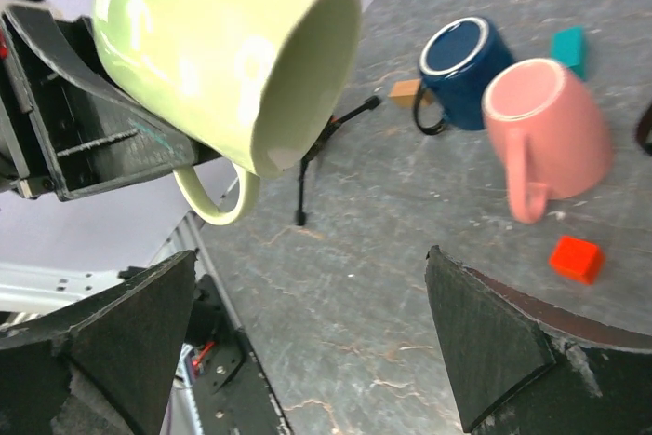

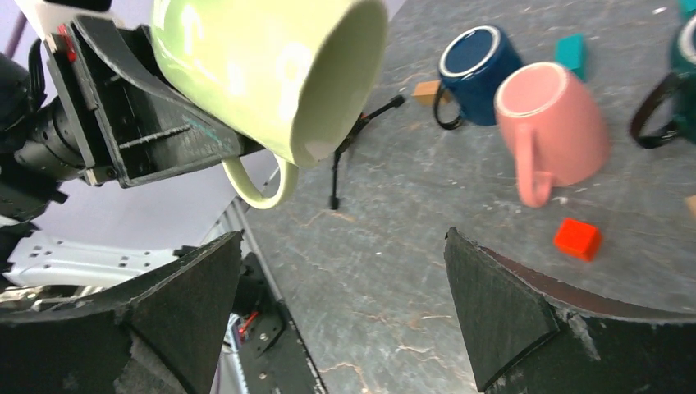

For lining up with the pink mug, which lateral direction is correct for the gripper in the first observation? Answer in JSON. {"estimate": "right"}
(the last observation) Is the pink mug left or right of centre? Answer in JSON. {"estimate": "right"}
